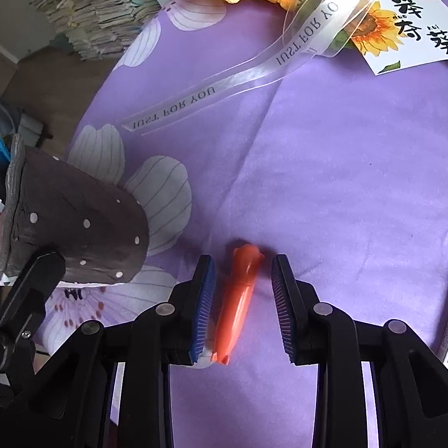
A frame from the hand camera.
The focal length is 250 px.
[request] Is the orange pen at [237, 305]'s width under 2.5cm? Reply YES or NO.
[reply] YES
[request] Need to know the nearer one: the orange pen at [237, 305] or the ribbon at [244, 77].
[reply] the orange pen
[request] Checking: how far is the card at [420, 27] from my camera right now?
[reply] around 10.9cm
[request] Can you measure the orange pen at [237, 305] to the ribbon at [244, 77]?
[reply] around 14.6cm
